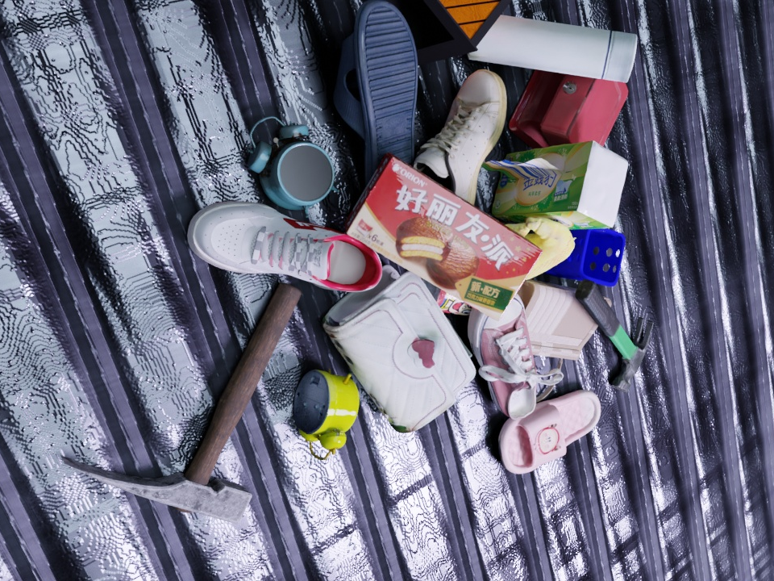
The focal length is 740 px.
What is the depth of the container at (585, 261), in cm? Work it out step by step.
Opposite edges: (547, 271), (620, 271)
True span across the line of sight ≈ 11.4 cm
Apparent span = 620 - 547 = 73 px
Distance = focal length * true span / apparent span = 740 * 11.4 / 73 = 115.6 cm
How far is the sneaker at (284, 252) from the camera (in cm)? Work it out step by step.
Opposite edges: (188, 227), (381, 262)
True span across the line of sight ≈ 23.8 cm
Apparent span = sqrt((381 - 188)^2 + (262 - 227)^2) = 196 px
Distance = focal length * true span / apparent span = 740 * 23.8 / 196 = 89.9 cm
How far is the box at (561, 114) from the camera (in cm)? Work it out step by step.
Opposite edges: (515, 109), (621, 108)
True span across the line of sight ≈ 16.2 cm
Apparent span = sqrt((621 - 515)^2 + (109 - 108)^2) = 106 px
Distance = focal length * true span / apparent span = 740 * 16.2 / 106 = 113.1 cm
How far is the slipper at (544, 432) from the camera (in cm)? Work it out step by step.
Opposite edges: (500, 454), (600, 404)
True span across the line of sight ≈ 18.3 cm
Apparent span = sqrt((600 - 500)^2 + (454 - 404)^2) = 112 px
Distance = focal length * true span / apparent span = 740 * 18.3 / 112 = 120.9 cm
